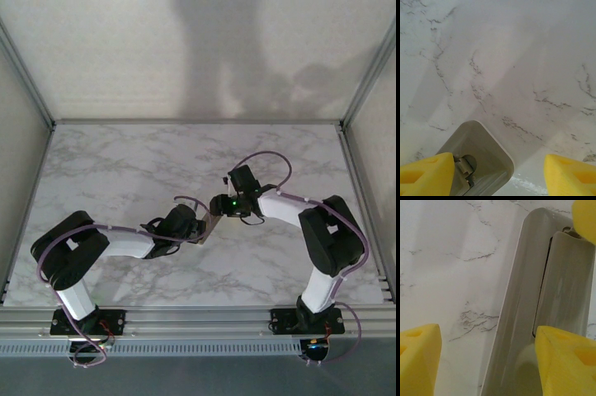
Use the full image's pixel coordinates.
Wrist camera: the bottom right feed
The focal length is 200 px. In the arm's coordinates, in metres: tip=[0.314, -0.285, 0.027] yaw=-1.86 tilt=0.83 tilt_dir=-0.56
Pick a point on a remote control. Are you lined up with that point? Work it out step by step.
Remote control: at (559, 279)
Going straight down, the gripper lands at: (481, 334)
Error right in the picture ≈ 0.035 m
Error up in the picture ≈ 0.028 m
Picture right, in the arm's axes = (cos(yaw), sin(yaw)) = (cos(-1.86), sin(-1.86)) = (-0.285, -0.958)
Picture up, in the arm's axes = (-sin(yaw), cos(yaw)) = (0.958, -0.285)
Move = error right × picture right + error up × picture up = 0.035 × (-0.285, -0.958) + 0.028 × (0.958, -0.285) = (0.017, -0.042) m
Target = tip + move = (0.314, -0.285) + (0.017, -0.042) = (0.331, -0.327) m
Distance to move = √(0.017² + (-0.042)²) = 0.045 m
Lined up (within 0.02 m)? 0.045 ≥ 0.02, so no
